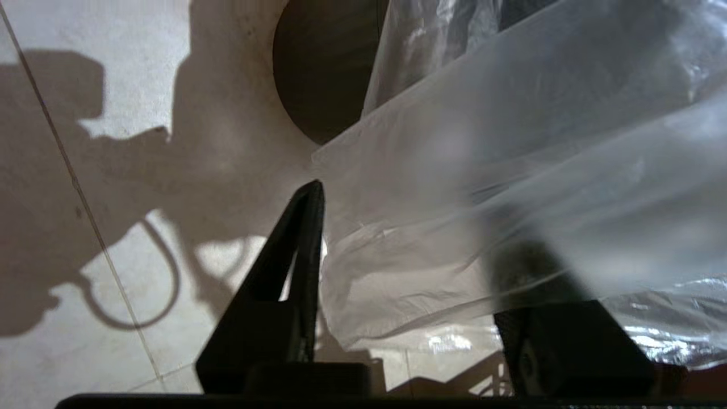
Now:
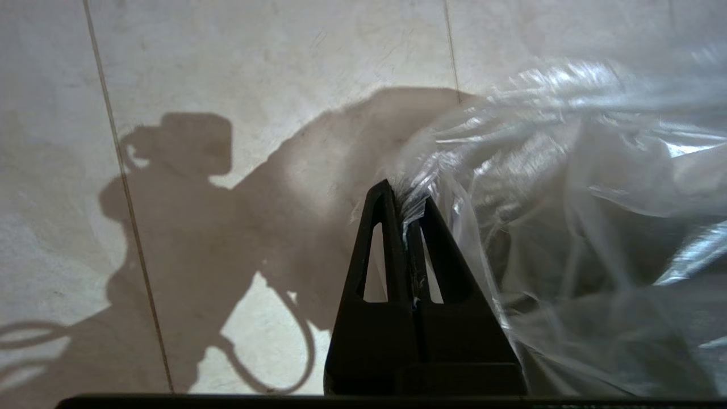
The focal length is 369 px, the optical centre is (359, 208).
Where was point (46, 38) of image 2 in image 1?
out of view
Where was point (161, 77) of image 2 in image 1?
out of view
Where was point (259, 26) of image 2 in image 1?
out of view
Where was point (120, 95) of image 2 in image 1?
out of view
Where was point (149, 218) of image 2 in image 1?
out of view
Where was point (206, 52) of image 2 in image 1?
out of view
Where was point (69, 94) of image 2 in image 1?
out of view
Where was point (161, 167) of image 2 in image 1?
out of view
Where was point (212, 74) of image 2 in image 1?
out of view
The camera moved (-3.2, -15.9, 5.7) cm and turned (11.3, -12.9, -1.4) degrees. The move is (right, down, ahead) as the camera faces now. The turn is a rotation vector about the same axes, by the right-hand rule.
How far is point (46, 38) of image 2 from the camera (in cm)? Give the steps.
Match in image 1: out of view, so can't triangulate
Depth ≈ 26.1 cm
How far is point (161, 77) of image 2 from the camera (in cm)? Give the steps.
Match in image 1: out of view, so can't triangulate
Depth ≈ 28.2 cm
